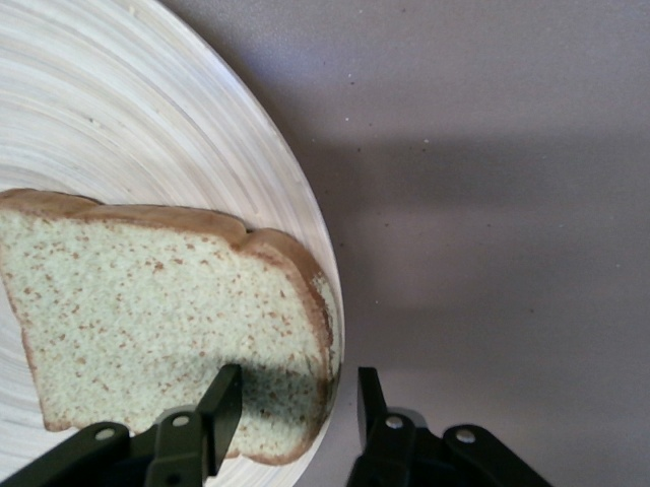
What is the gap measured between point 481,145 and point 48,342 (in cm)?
20.2

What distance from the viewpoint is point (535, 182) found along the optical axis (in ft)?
0.553

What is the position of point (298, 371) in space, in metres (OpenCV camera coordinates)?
(-0.011, 0.046, 0.142)

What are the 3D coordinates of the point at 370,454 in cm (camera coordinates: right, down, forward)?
(1.0, 5.1, 9.6)

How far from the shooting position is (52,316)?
16.0 cm

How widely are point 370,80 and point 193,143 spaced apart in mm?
74

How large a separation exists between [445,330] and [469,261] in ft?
0.123

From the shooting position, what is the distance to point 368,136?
0.539ft

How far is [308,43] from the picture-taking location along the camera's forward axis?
0.504ft

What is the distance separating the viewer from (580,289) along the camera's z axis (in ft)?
0.606

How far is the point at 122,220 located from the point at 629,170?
205 mm

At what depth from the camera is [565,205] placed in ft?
0.563

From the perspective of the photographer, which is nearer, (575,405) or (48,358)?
(48,358)

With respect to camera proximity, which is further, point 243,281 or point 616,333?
point 616,333

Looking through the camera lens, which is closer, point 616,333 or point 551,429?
point 616,333

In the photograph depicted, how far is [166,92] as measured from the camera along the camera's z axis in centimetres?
13.1

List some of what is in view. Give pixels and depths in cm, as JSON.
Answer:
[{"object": "plate", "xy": [152, 121], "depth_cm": 13.9}, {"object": "bread", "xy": [152, 304], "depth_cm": 14.8}]

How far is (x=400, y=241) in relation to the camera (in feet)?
0.588
